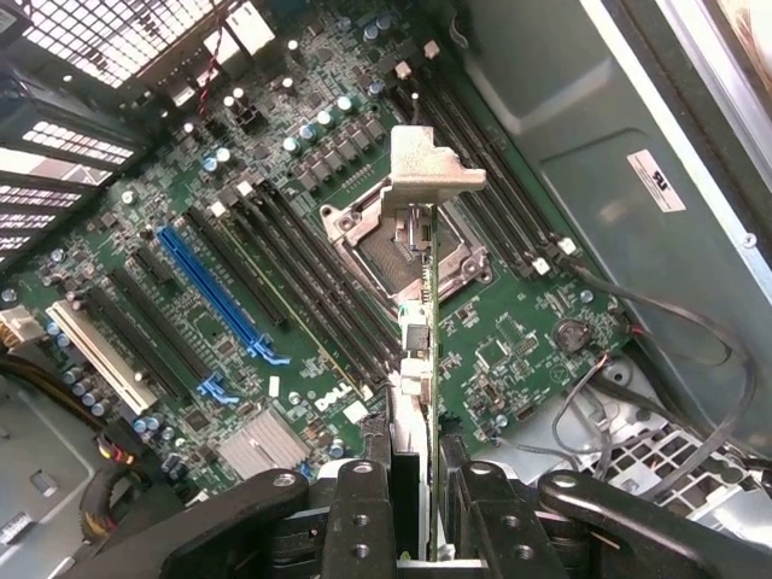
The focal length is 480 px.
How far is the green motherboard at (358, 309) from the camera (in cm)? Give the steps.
Physical size ≈ 27.9 cm
Edge pixels: (192, 125), (483, 447)
Size in pixels = sqrt((483 - 192)^2 + (447 - 125)^2) = 434 px
Depth = focal length * physical size / size in pixels = 480 * 27.9 / 434 = 30.9 cm
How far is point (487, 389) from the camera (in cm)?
30.9
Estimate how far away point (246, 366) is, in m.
0.311
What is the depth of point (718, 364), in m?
0.245
